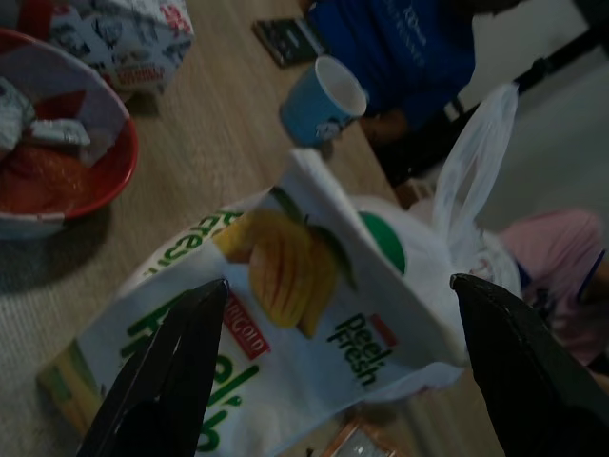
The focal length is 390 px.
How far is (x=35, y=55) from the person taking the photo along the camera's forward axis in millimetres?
241

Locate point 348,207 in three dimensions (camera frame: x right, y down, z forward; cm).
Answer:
(1.1, -0.4, 11.1)

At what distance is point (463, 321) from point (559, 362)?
0.03 meters

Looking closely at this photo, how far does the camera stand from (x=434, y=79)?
995 mm

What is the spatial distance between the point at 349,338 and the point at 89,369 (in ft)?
0.40

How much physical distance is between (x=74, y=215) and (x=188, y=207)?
0.14 meters

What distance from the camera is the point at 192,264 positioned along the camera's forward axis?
5.09 inches

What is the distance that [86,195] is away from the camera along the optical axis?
0.802 feet

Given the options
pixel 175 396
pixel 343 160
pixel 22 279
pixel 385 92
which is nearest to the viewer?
pixel 175 396

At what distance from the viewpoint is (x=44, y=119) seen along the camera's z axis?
266mm

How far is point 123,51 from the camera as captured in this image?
293mm

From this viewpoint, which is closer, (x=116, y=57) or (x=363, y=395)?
(x=363, y=395)

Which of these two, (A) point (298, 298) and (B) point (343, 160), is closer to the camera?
(A) point (298, 298)

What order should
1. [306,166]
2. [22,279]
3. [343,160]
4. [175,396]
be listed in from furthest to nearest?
[343,160], [22,279], [306,166], [175,396]

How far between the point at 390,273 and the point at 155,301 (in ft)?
0.28

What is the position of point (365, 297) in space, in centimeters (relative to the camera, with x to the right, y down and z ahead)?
(1.7, 2.3, 11.6)

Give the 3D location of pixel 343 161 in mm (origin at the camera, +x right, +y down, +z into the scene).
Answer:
(48, -87, 548)

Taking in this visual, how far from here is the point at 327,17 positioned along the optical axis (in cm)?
96.8

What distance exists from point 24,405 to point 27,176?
136 mm

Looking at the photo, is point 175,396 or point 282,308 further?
point 282,308

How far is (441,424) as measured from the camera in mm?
444

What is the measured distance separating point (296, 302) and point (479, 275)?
0.28 metres

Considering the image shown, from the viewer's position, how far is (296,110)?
0.47 meters
